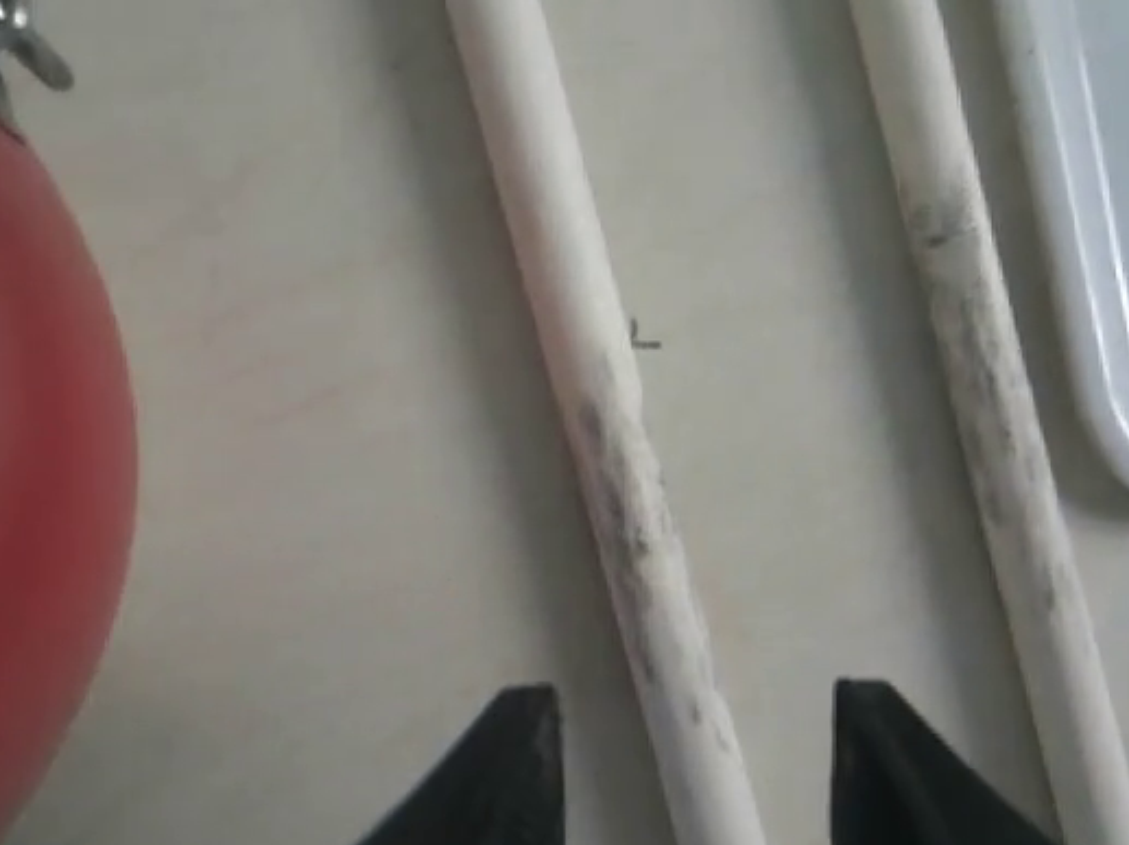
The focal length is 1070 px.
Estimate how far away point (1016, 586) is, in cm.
19.4
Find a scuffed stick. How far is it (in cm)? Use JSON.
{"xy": [503, 33], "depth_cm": 17.0}
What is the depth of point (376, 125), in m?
0.166
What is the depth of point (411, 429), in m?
0.169
